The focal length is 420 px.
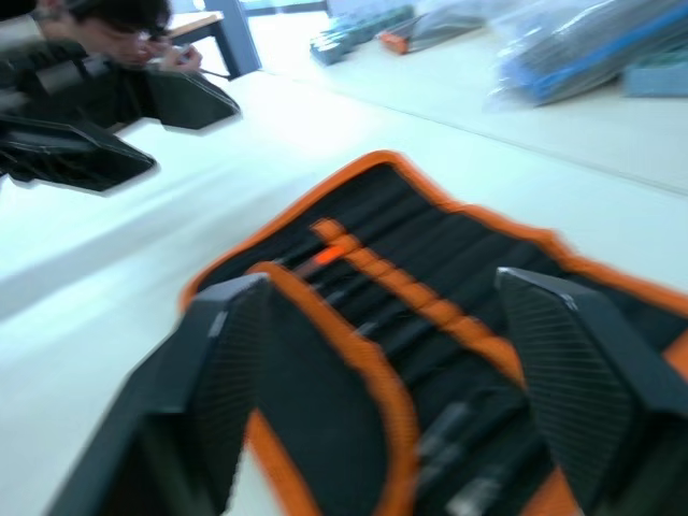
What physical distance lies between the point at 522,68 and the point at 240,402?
0.370m

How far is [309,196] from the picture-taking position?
0.288 metres

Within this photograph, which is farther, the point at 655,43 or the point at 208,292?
the point at 655,43

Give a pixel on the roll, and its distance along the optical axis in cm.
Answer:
[430,270], 22.0 cm

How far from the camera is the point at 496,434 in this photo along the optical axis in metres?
0.149

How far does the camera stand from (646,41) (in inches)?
12.21

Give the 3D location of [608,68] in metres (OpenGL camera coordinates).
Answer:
(0.200, 0.143, -0.321)

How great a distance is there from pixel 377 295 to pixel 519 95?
0.803ft

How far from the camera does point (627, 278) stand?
7.58 inches

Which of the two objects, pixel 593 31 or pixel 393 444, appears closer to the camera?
pixel 393 444

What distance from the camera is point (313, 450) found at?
0.158 m

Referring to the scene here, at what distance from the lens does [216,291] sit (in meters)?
0.084

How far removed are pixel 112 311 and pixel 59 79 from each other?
0.135 metres

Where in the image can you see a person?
(109, 16)

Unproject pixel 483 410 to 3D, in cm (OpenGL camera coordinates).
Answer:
(5.1, -5.7, -15.7)

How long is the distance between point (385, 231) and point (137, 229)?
0.688 feet

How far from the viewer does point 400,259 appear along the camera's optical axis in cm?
23.2

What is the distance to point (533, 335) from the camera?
8.6cm

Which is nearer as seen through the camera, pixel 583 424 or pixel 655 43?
pixel 583 424
